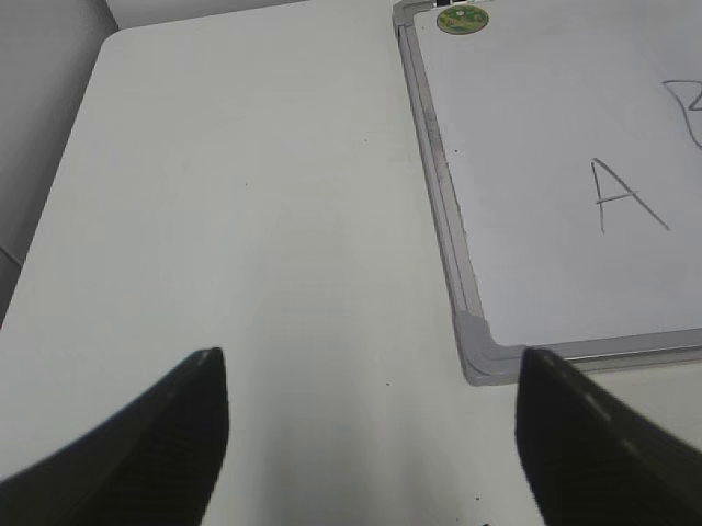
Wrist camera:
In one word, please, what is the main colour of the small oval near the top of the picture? Green
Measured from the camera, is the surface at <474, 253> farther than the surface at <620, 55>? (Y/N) N
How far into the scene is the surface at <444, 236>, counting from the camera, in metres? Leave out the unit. 0.421
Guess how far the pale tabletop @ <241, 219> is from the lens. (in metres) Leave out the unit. 0.463
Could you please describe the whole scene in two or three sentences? A pale, smooth tabletop fills most of the view, with a flat framed panel bearing some hand-drawn lines on the right. Two dark, blurry gripper fingers reach in from the bottom of the picture.
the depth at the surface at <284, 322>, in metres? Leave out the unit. 0.398
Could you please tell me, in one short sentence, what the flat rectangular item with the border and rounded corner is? It appears to be a whiteboard.
